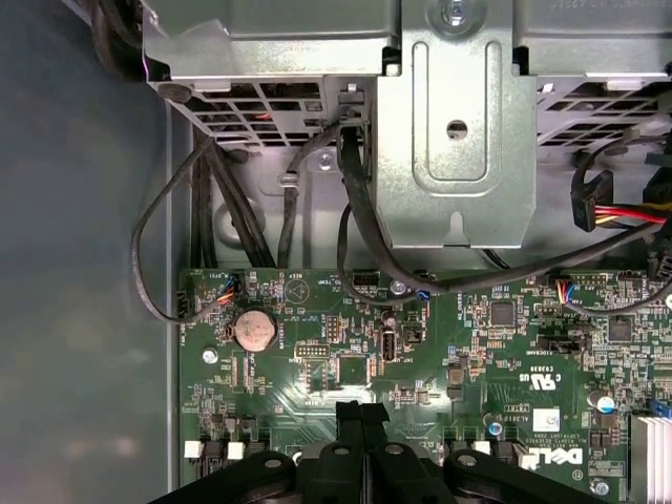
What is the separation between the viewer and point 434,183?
4.91 inches

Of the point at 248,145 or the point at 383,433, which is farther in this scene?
the point at 248,145

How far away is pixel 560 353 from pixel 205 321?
0.178 m

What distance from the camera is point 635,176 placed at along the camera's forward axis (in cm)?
21.7

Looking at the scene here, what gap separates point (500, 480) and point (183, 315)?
156mm

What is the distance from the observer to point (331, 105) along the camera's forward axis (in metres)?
0.154

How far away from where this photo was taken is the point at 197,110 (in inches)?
6.31

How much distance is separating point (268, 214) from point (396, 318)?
0.289 ft

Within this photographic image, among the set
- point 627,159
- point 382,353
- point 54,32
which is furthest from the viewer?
point 627,159

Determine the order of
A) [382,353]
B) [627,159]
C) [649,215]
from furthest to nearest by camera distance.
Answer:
[627,159] > [382,353] > [649,215]

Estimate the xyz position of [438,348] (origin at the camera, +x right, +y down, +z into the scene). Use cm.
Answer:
(5.1, 4.5, 20.7)

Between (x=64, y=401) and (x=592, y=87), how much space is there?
20.1 cm

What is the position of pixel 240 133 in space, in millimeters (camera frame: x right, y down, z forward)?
(-44, -57, 191)

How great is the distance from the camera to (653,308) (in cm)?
20.4

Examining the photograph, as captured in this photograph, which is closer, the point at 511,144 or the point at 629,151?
the point at 511,144

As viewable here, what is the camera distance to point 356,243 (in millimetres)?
221

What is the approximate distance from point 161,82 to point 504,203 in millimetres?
115

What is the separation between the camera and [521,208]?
4.90 inches

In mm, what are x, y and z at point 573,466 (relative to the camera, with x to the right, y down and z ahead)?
(119, 105, 205)

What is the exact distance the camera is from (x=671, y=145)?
0.145m

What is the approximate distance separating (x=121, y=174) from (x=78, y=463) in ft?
0.341

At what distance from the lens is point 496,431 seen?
7.84 inches

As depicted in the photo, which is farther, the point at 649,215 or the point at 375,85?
the point at 649,215
